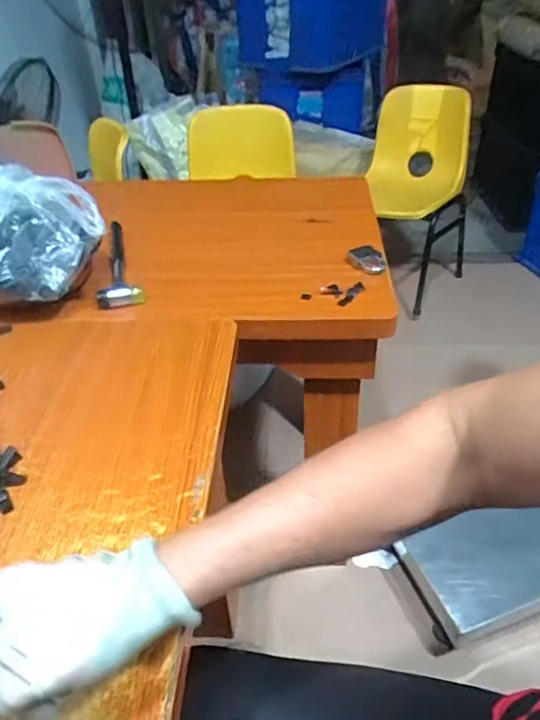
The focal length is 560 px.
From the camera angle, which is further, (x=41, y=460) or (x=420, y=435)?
(x=41, y=460)

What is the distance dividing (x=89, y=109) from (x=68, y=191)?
1.939 metres

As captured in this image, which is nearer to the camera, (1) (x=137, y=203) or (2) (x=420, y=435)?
(2) (x=420, y=435)

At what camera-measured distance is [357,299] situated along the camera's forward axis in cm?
71.3

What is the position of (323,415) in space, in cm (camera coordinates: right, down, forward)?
(8.0, 8.3, 83.6)

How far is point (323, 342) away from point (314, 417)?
0.548 feet

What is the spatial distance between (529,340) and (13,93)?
5.752 ft

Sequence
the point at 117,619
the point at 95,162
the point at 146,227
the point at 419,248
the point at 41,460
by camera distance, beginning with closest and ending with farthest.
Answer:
the point at 117,619, the point at 41,460, the point at 146,227, the point at 95,162, the point at 419,248

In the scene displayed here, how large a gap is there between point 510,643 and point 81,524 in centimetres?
83.3

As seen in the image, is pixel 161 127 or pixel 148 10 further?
pixel 148 10

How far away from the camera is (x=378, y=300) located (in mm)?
705

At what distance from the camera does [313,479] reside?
33.8cm

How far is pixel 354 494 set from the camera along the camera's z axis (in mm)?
332

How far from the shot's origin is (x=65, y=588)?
29.9 centimetres

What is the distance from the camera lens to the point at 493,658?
3.072 ft

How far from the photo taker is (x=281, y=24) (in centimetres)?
205.7

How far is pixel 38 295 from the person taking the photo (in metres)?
0.661

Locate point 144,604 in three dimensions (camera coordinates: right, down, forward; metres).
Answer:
(-0.066, 0.129, 0.294)

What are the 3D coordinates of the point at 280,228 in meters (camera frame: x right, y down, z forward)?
(0.016, -0.208, 0.881)

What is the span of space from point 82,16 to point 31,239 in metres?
2.004

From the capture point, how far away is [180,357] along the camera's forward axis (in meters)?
0.632

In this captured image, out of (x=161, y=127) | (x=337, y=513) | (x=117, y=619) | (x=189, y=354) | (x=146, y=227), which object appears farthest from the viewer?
(x=161, y=127)

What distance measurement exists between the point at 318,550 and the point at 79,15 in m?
2.503
